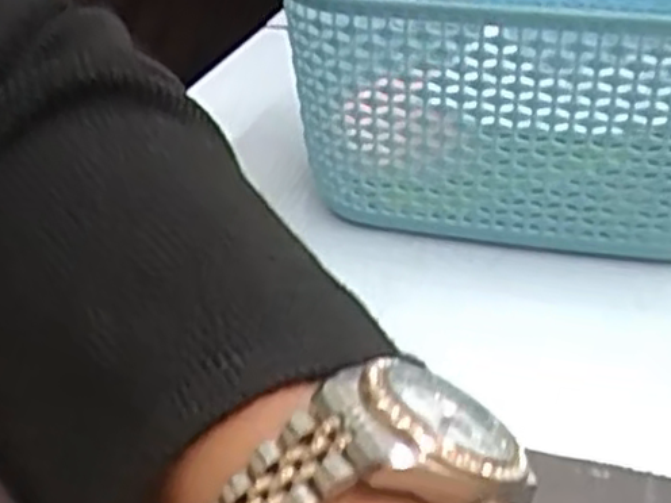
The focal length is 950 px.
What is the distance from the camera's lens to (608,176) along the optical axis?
0.951 feet

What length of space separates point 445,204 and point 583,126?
0.053 metres

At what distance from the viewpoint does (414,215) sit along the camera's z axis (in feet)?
1.049

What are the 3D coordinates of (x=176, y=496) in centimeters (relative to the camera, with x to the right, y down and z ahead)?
(-2.5, 3.9, 14.8)

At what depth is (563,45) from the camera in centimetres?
27.0

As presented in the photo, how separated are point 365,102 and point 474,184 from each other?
0.043 metres

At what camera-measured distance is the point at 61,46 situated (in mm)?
242

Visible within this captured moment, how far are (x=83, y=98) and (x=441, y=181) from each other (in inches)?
4.78

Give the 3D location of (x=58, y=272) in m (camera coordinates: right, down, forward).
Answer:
(-0.064, 0.005, 0.224)

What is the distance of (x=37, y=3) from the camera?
0.252m

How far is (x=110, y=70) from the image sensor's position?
0.239 m

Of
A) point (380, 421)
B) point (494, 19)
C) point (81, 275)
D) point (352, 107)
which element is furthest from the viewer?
point (352, 107)

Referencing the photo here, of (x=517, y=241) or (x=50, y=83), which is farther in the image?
(x=517, y=241)

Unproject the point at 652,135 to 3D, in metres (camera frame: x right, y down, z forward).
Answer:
(0.094, -0.034, 0.279)

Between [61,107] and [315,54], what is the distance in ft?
0.318

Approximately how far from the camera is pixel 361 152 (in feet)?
1.022

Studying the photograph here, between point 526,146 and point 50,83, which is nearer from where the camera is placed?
point 50,83

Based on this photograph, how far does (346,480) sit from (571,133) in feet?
0.599

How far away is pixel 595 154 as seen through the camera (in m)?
0.288

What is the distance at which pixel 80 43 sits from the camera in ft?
0.814

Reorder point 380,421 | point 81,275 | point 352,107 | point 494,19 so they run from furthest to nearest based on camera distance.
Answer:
point 352,107 > point 494,19 > point 81,275 > point 380,421

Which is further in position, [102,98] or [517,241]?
[517,241]

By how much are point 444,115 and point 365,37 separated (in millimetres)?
33
